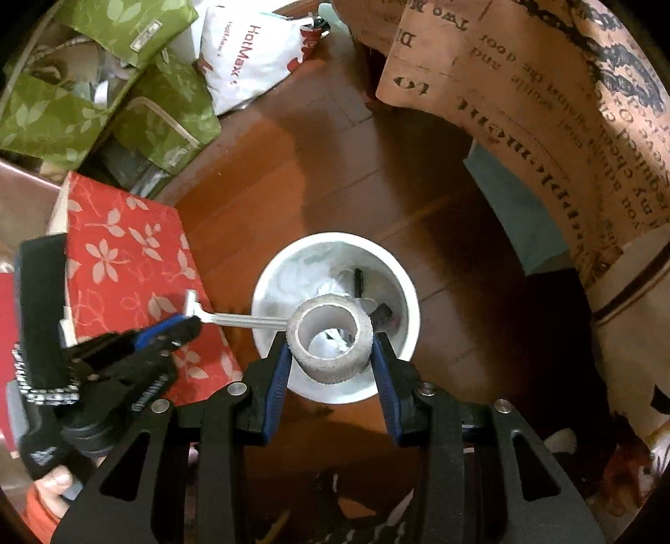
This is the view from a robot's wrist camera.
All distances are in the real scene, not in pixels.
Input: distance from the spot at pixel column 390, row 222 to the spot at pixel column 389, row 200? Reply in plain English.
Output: Somewhere around 4.1 cm.
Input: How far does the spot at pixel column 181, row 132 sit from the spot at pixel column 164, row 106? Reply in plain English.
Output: Approximately 9.5 cm.
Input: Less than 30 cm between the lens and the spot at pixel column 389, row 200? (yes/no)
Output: no
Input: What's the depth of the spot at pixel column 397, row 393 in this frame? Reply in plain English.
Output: Its depth is about 7.4 cm.
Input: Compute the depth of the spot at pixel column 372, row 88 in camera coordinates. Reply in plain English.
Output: Maybe 40.7 cm.
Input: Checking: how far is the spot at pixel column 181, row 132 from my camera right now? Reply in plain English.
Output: It's 48.7 cm away.
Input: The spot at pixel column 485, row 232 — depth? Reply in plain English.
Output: Approximately 38.5 cm.
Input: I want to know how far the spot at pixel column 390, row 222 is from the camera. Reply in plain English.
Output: The depth is 43.5 cm.
